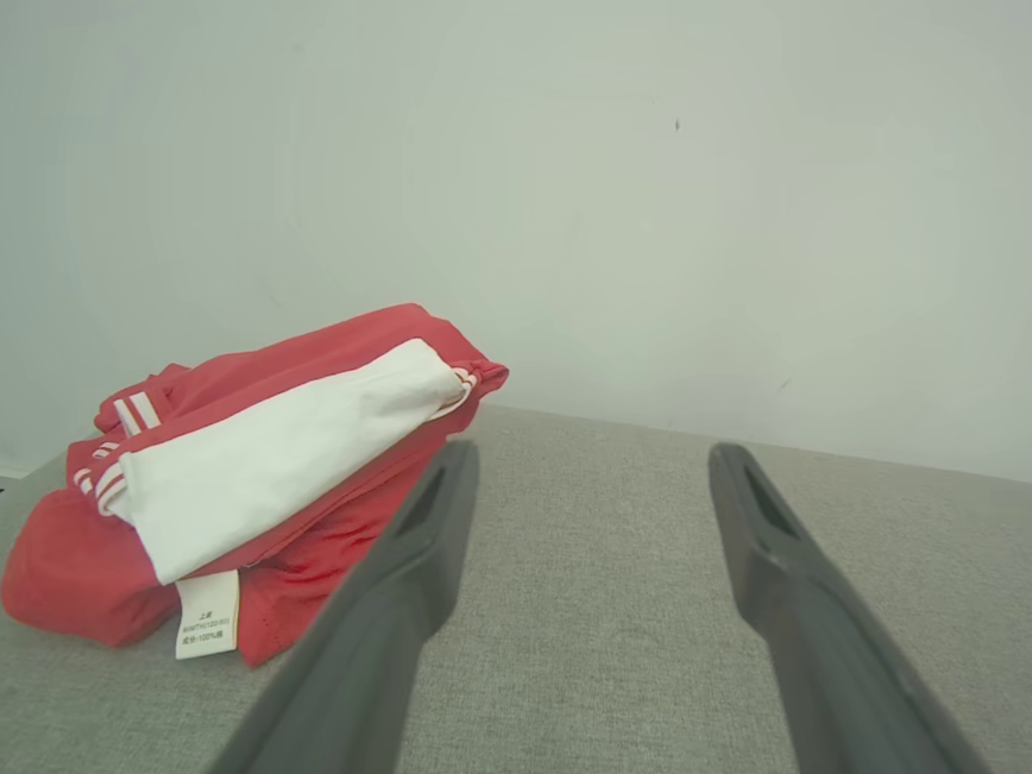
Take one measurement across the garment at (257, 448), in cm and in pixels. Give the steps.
Actual size ≈ 19.2 cm
Opposite edges: (103, 641), (365, 315)
Apparent size = √((365 − 103)² + (641 − 315)²) = 418 px
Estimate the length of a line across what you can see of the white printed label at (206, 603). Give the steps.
Actual size ≈ 3.2 cm
Opposite edges: (206, 576), (208, 654)
Apparent size = √((208 − 206)² + (654 − 576)²) = 78 px
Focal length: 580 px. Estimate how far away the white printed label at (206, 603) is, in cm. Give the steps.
Distance from the camera = focal length × actual size ÷ apparent size = 580 × 3.2 ÷ 78 = 23.8 cm
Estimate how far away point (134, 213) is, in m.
0.60
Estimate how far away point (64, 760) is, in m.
0.20
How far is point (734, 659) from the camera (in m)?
0.27
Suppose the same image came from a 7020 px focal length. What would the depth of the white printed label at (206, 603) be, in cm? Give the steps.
Distance from the camera = focal length × actual size ÷ apparent size = 7020 × 3.2 ÷ 78 = 288.0 cm
